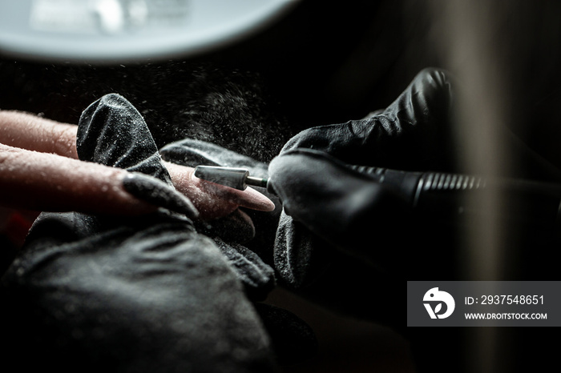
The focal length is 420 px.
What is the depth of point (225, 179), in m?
0.110
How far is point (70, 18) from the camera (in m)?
0.155
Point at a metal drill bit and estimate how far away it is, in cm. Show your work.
Location: (229, 177)
Opposite edges: (195, 170), (266, 183)
Apparent size = sqrt((266 - 195)**2 + (183 - 170)**2) = 72 px
Physical size ~ 1.9 cm
Distance from the camera = focal length * physical size / apparent size = 420 * 1.9 / 72 = 11.1 cm
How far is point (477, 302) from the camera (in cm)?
9.6
